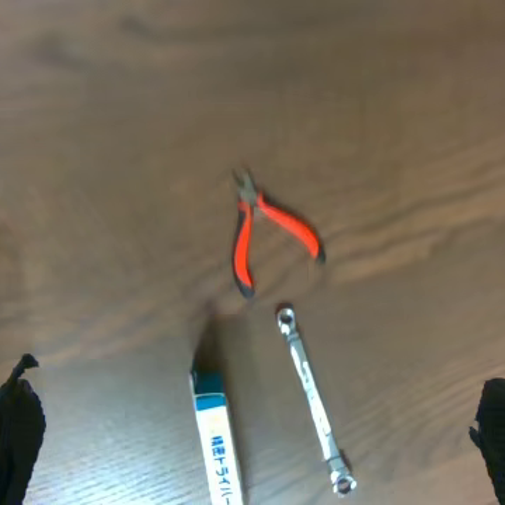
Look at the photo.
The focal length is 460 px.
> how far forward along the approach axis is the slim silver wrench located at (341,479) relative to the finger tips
0.199 meters
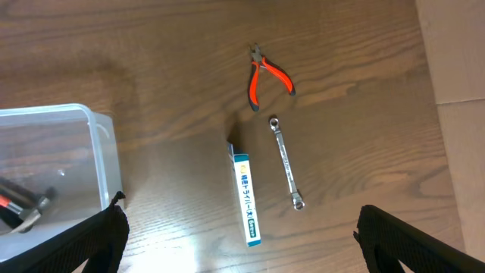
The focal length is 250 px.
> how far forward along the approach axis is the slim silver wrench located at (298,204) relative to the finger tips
0.271 meters
